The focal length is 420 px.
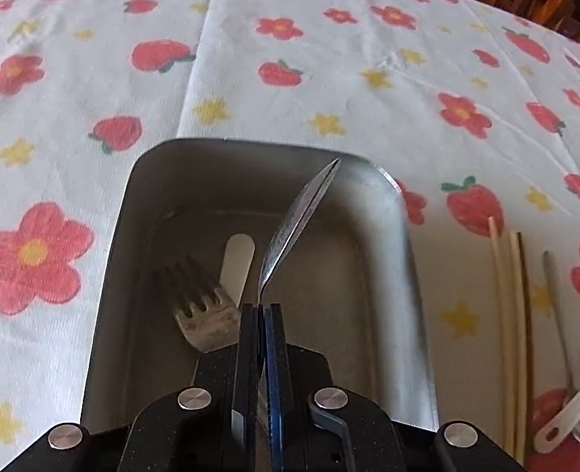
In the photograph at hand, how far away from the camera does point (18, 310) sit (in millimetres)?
174

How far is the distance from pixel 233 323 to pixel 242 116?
155mm

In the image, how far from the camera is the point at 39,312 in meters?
0.177

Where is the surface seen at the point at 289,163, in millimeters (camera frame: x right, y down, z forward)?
(0, -34, 196)

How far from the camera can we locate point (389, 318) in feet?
0.606

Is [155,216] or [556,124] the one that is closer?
[155,216]

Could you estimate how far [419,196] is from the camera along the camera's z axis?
0.265 m

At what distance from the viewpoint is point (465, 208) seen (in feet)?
0.876

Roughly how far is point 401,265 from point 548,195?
20.9 centimetres

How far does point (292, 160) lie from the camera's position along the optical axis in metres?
0.195

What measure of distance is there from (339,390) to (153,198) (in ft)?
0.454

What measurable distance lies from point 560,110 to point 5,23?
24.11 inches

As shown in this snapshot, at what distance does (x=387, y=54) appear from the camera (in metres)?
0.360

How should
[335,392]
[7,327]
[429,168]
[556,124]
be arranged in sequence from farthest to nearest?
[556,124]
[429,168]
[7,327]
[335,392]

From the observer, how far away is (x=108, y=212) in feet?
0.708

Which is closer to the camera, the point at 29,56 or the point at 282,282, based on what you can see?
the point at 282,282

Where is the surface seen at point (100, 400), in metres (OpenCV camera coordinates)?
(-0.066, 0.060, 0.129)

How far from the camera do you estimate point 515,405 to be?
0.193m

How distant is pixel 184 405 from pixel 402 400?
11.2 centimetres

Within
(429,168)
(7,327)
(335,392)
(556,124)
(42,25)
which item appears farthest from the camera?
(556,124)

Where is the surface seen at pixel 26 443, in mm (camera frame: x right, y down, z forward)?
(-116, 96, 142)

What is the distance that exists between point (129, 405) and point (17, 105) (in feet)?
0.764

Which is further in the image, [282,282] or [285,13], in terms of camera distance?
[285,13]
